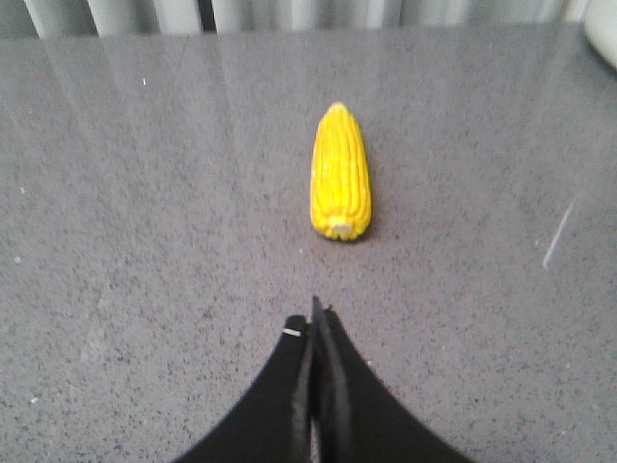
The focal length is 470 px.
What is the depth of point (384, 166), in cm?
47.0
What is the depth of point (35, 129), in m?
0.52
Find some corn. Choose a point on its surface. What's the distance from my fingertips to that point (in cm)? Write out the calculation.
Where the fingertips would meet: at (317, 350), depth ~ 11.7 cm
Corn: at (339, 176), depth ~ 39.6 cm
Ahead = object depth - fingertip depth = 39.6 - 11.7 = 27.9 cm
Right of the fingertips ~ 2.6 cm
Down from the fingertips ~ -6.9 cm
Total distance = sqrt(ahead**2 + right**2 + down**2) = sqrt(27.9**2 + 2.6**2 + (-6.9)**2) = 28.9 cm
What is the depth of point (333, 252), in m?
0.39
